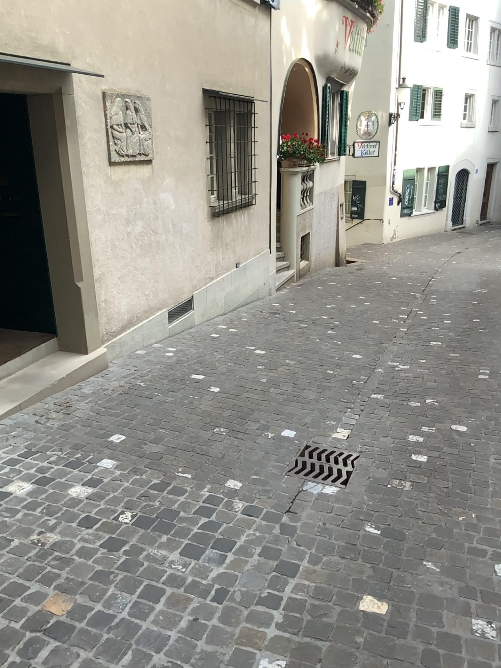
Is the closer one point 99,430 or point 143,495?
point 143,495

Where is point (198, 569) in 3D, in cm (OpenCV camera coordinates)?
(-22, 104, 239)

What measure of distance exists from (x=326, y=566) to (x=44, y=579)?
3.89ft

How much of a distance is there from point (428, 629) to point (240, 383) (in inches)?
115

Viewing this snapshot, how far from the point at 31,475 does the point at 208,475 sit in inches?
38.8

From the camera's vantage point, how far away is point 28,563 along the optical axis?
234cm

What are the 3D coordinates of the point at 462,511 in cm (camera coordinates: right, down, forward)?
(111, 97, 290)

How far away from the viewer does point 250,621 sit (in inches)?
83.0

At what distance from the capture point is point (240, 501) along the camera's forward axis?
2.96m

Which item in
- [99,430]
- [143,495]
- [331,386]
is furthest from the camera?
[331,386]

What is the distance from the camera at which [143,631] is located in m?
2.03

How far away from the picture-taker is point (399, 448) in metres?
3.68

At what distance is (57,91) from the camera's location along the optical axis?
4.17 metres

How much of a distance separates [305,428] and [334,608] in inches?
73.1

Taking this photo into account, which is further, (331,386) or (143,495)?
(331,386)

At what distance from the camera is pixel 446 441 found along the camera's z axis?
3.78 meters

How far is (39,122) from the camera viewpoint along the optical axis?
171 inches

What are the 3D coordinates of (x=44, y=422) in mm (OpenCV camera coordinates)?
(-1396, 654, 3779)

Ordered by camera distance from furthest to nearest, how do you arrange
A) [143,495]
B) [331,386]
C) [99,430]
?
[331,386] → [99,430] → [143,495]

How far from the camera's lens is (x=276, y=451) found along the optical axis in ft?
11.8

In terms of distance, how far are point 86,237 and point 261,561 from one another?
3.27m

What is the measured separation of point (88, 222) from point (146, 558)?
3.27 metres
